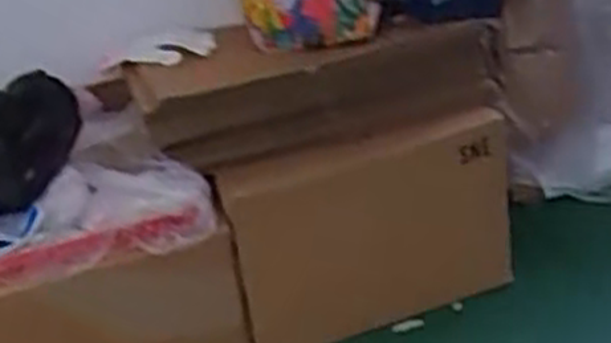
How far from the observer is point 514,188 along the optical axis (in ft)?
6.697

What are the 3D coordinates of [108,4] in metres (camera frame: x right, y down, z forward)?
(-0.320, -0.271, 1.639)

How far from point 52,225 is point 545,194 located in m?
0.995

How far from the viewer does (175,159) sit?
1568 millimetres

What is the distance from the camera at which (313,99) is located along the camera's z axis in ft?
5.414

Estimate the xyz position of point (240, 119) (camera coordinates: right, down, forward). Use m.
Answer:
(-0.105, -0.084, 1.632)

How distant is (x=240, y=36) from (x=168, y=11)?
12.4 centimetres

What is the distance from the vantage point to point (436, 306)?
1.810m

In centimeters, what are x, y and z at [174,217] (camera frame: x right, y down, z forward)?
(-19.3, 6.8, 150.1)

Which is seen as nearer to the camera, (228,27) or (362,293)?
(228,27)

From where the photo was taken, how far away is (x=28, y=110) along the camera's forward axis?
1.548m

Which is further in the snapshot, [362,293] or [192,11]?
[362,293]

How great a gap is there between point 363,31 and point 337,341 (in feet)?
1.745

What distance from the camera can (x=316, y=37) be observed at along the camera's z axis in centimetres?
162.1

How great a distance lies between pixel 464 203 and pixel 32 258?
71.0 cm

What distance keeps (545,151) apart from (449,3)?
15.60 inches

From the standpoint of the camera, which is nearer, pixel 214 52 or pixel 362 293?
pixel 214 52

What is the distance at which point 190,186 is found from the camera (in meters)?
1.545

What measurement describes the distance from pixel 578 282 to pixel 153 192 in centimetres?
84.7

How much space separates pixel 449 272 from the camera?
1793 mm

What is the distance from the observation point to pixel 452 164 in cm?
169.2
